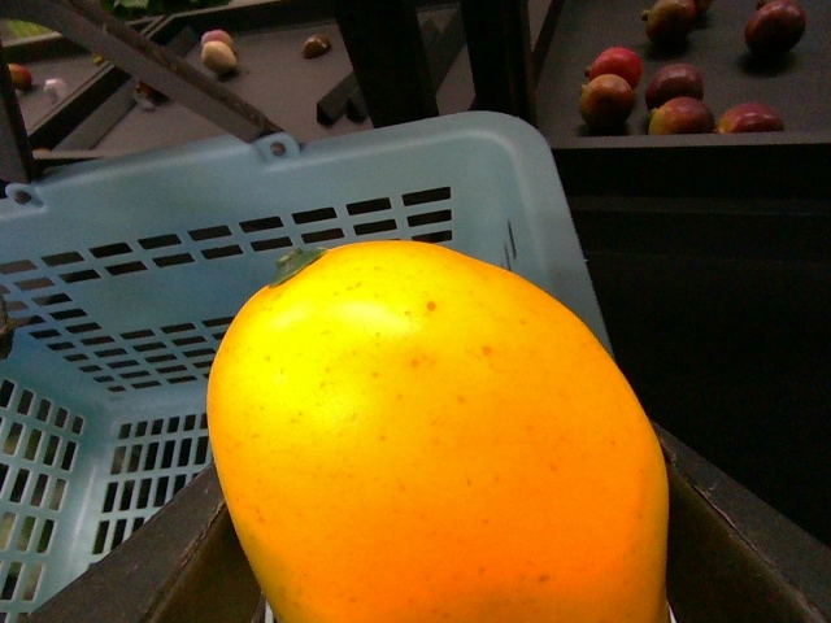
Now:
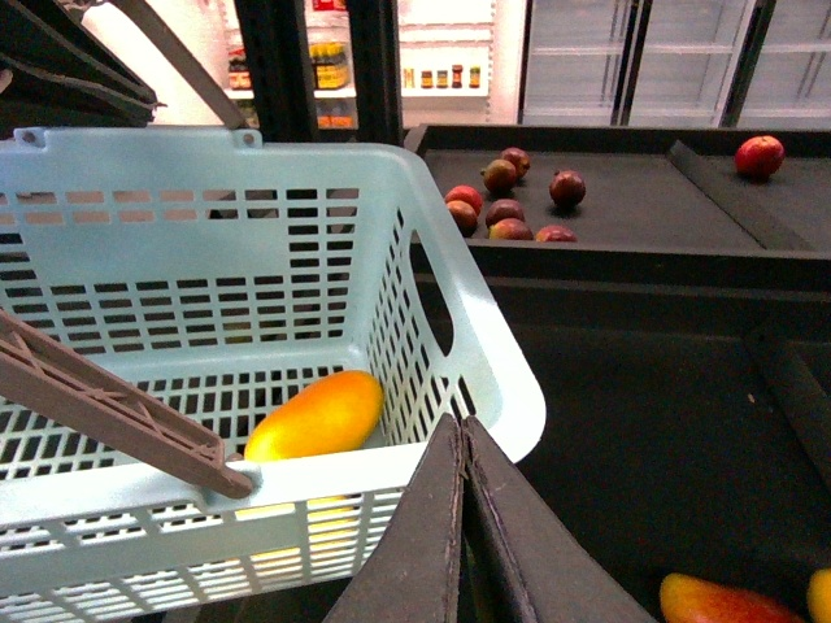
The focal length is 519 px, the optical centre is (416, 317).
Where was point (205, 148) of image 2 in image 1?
[224, 173]
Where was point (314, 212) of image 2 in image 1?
[391, 224]
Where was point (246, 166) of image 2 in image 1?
[278, 186]
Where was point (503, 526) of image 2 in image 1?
on the gripper
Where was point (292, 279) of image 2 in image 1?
hidden
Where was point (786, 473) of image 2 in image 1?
out of view
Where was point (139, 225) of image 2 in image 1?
[179, 268]
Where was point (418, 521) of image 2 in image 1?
on the gripper
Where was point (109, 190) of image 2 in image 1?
[130, 239]
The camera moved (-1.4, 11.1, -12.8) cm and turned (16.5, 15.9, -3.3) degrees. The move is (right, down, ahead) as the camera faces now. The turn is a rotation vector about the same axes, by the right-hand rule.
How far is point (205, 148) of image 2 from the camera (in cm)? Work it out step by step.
In image 1: (224, 173)
Lens distortion: small
With the camera's turn undone = (224, 173) rotated by (-16.5, -15.9, 3.3) degrees = (55, 301)
Disparity in y = 301 - 148 = 153 px
Pixels from centre = 301 - 317 = -16 px
Depth = (focal length · move down - pixels from centre · move ahead) / disparity = (519 · 11.1 - (-16) · (-12.8)) / 153 = (5760.9 - 204.8) / 153 = 5556.1 / 153 = 36.3 cm
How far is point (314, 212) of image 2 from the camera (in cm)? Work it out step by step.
In image 1: (391, 224)
Lens distortion: small
With the camera's turn undone = (391, 224) rotated by (-16.5, -15.9, 3.3) degrees = (242, 369)
Disparity in y = 369 - 212 = 157 px
Pixels from centre = 369 - 317 = 52 px
Depth = (focal length · move down - pixels from centre · move ahead) / disparity = (519 · 11.1 - 52 · (-12.8)) / 157 = (5760.9 - (-665.6)) / 157 = 6426.5 / 157 = 40.9 cm
